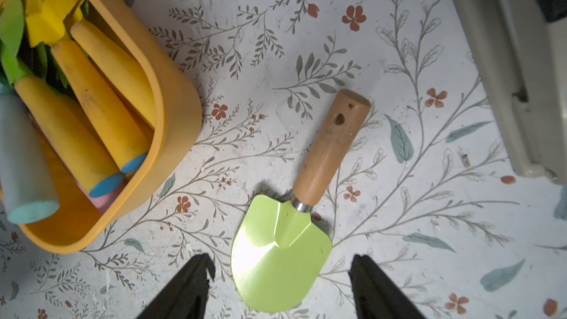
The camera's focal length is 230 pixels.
1. If you pan a magnifier downward starting at the photo's top edge, which of the wooden handle seen at column 347, row 114 or the shovel seen at column 282, row 247 does it pass over first?
the wooden handle
2. If someone viewed this photo upside down, would the wooden handle seen at column 347, row 114 look lower than the shovel seen at column 282, row 247 to them?
yes
